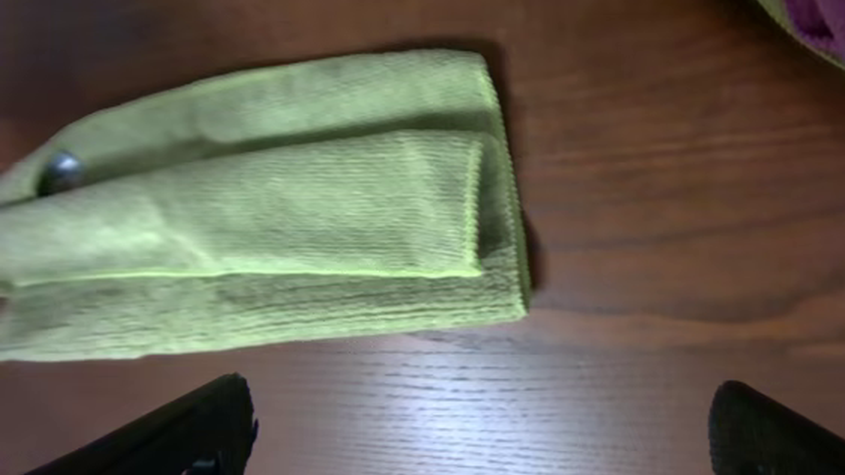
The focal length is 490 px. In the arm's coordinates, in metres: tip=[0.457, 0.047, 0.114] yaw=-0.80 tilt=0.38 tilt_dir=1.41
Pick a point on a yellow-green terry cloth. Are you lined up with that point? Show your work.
Yellow-green terry cloth: at (289, 211)
Spot straight below the gripper: (544, 283)
Offset right in the picture: about -0.111 m
Offset up in the picture: about 0.031 m
Picture right, in the arm's axes = (cos(yaw), sin(yaw)) = (cos(-0.80), sin(-0.80)) = (0.697, -0.717)
Picture up, in the arm's axes = (-sin(yaw), cos(yaw)) = (0.717, 0.697)
Move = offset right * picture right + offset up * picture up = -0.111 * (0.697, -0.717) + 0.031 * (0.717, 0.697) = (-0.055, 0.101) m
Goal = tip + move = (0.457, 0.047) + (-0.055, 0.101) = (0.402, 0.148) m
Distance to move = sqrt((-0.055)^2 + 0.101^2) = 0.115 m
Lined up (within 0.02 m)? 0.115 >= 0.02, so no
